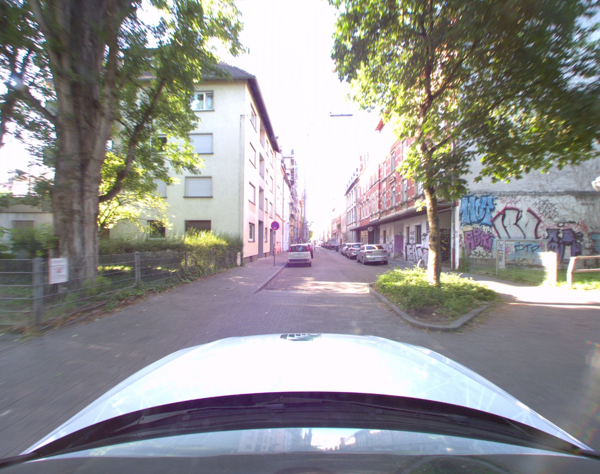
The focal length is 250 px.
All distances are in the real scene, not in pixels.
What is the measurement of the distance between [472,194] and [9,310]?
17.3 metres

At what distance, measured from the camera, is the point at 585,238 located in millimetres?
13167

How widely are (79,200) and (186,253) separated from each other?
359cm

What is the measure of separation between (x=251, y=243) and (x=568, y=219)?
1799 cm

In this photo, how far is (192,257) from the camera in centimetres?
949

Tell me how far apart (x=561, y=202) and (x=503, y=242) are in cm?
379

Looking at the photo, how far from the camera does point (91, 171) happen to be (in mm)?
5814

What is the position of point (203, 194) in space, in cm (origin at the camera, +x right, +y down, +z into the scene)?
(-624, -269, 1622)

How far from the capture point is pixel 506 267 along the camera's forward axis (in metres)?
12.7

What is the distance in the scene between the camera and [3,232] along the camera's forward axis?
1032cm

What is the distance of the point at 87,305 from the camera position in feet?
16.4

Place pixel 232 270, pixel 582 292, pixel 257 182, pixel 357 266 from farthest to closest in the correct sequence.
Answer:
1. pixel 257 182
2. pixel 357 266
3. pixel 232 270
4. pixel 582 292

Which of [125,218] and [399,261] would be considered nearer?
[125,218]

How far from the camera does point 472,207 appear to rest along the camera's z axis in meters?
13.4

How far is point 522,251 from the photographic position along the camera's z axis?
41.7 ft

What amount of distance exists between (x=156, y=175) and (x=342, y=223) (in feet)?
202

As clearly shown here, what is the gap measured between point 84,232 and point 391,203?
23.7 m

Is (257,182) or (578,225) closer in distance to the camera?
(578,225)

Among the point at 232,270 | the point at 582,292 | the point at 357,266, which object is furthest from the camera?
the point at 357,266

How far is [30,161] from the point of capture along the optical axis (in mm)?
5275

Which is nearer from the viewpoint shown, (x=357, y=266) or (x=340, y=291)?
(x=340, y=291)

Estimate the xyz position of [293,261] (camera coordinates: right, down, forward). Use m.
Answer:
(-0.45, 1.59, 16.83)

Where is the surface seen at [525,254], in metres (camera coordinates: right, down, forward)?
(11.15, 0.88, 12.73)
